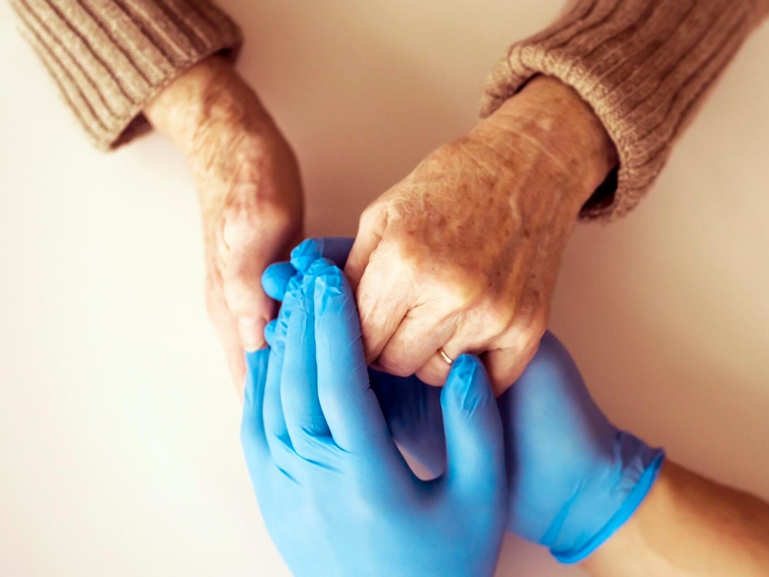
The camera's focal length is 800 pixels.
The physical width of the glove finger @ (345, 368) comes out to 2.0 cm.
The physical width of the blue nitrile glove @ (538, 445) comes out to 7.8 cm.
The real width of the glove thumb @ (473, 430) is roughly 2.3 cm.
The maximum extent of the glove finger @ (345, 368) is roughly 7.9 cm.
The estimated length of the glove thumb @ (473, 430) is 6.0 cm.
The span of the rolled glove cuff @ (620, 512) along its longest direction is 6.5 cm.
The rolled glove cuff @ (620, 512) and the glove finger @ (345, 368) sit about 14.2 cm from each other.
